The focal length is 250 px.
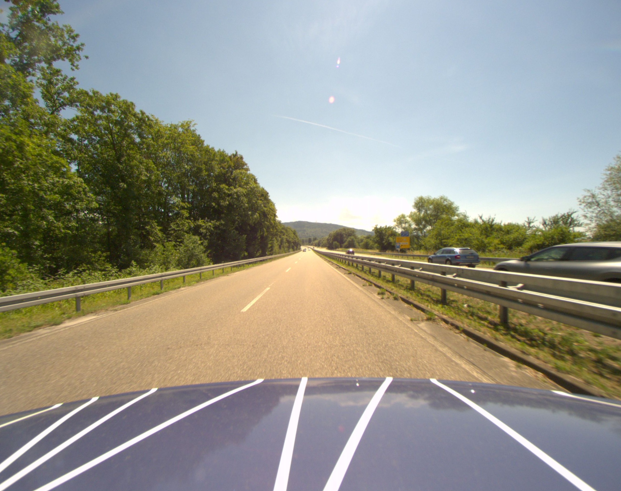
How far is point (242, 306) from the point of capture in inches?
301

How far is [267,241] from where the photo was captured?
43993 millimetres

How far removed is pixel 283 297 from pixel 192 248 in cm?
1478

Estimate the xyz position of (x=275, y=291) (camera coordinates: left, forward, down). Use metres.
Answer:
(1.47, 10.19, 1.89)

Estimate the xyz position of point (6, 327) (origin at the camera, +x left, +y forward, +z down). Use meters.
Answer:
(7.92, 6.27, 2.14)

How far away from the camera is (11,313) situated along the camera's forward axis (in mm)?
5163

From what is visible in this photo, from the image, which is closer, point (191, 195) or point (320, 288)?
point (320, 288)

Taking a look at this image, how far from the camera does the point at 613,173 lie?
15643 millimetres

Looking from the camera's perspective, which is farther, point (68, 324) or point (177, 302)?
point (177, 302)

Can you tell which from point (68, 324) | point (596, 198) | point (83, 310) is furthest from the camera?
point (596, 198)

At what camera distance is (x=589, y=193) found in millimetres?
17022

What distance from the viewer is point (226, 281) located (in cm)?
1459

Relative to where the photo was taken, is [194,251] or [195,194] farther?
[195,194]

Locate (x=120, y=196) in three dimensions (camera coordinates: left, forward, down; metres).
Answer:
(15.23, 19.76, -3.92)

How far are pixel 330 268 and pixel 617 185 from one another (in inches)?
723

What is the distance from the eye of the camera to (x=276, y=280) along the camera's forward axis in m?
13.8

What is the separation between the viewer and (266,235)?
45.1 m

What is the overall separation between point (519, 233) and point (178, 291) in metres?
27.9

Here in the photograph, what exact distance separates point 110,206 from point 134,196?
11.7 feet

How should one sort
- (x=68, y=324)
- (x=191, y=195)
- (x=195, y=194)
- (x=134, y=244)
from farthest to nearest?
1. (x=191, y=195)
2. (x=195, y=194)
3. (x=134, y=244)
4. (x=68, y=324)

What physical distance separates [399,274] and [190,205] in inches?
1019

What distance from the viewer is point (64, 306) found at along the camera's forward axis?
303 inches

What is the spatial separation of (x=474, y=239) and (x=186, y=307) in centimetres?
2742
